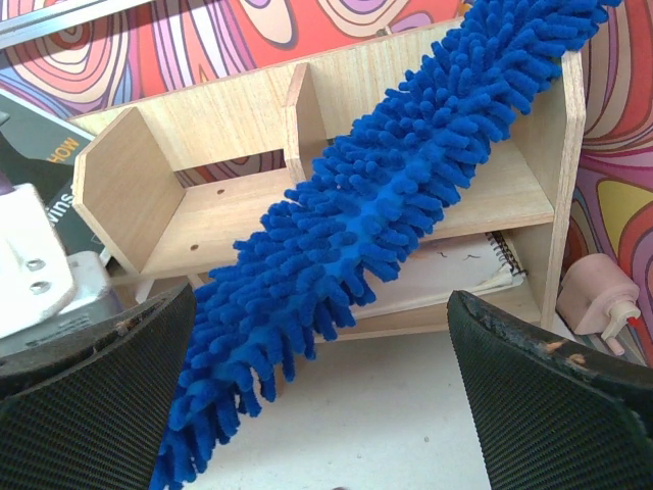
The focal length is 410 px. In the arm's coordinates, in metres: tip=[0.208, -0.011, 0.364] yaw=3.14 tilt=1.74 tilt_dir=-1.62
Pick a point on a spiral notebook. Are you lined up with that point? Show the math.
Spiral notebook: pixel (476, 264)
Where the gripper would land if it went straight down: below the image
Gap right in the image ≈ 0.110 m
Gap up in the image ≈ 0.211 m
Image right, in the arm's axes = (cos(yaw), sin(yaw)) = (cos(3.14), sin(3.14)) = (-1.000, 0.002)
Image up, in the arm's axes = (-sin(yaw), cos(yaw)) = (-0.002, -1.000)
Move = gap right · image right + gap up · image up = 0.110 · (-1.000, 0.002) + 0.211 · (-0.002, -1.000) = (-0.110, -0.211) m
Goal = tip + move = (0.208, -0.011) + (-0.110, -0.211) = (0.098, -0.222) m
Length of the move = √((-0.110)² + (-0.211)²) = 0.238 m
Lined up (within 0.02 m)? 0.238 ≥ 0.02, so no
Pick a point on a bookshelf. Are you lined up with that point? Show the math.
Bookshelf: pixel (164, 230)
Where the gripper would land if it went straight down: below the image
Gap right in the image ≈ -0.205 m
Gap up in the image ≈ 0.240 m
Image right, in the arm's axes = (cos(yaw), sin(yaw)) = (cos(3.14), sin(3.14)) = (-1.000, 0.002)
Image up, in the arm's axes = (-sin(yaw), cos(yaw)) = (-0.002, -1.000)
Move = gap right · image right + gap up · image up = -0.205 · (-1.000, 0.002) + 0.240 · (-0.002, -1.000) = (0.205, -0.240) m
Goal = tip + move = (0.208, -0.011) + (0.205, -0.240) = (0.413, -0.251) m
Length of the move = √(0.205² + (-0.240)²) = 0.316 m
Lined up (within 0.02 m)? 0.316 ≥ 0.02, so no
